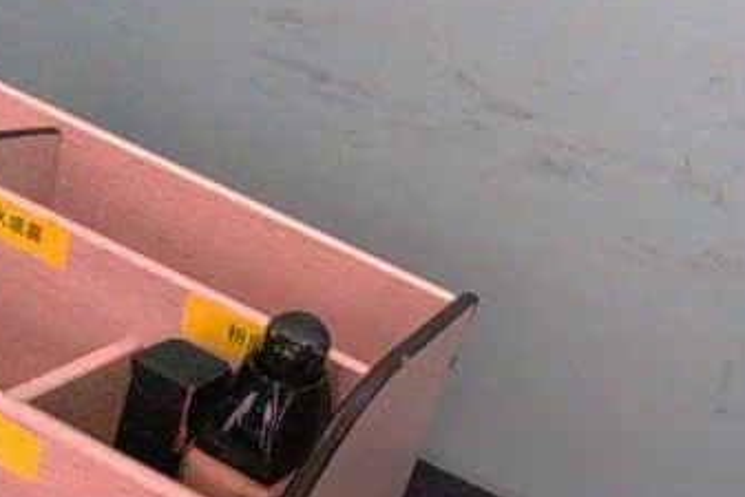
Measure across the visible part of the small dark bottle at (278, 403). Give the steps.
Physical size ≈ 4.1 cm
Edge pixels: (237, 467), (326, 329)
Size in the image = √((326 - 237)² + (467 - 329)²) = 164 px
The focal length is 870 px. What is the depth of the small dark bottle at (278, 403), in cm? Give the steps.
Depth = focal length × physical size / size in the image = 870 × 4.1 / 164 = 21.7 cm
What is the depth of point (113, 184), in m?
0.314
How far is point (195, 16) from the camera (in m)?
0.417
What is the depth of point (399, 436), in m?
0.276
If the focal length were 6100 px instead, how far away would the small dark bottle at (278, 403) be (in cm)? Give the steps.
Depth = focal length × physical size / size in the image = 6100 × 4.1 / 164 = 152.5 cm
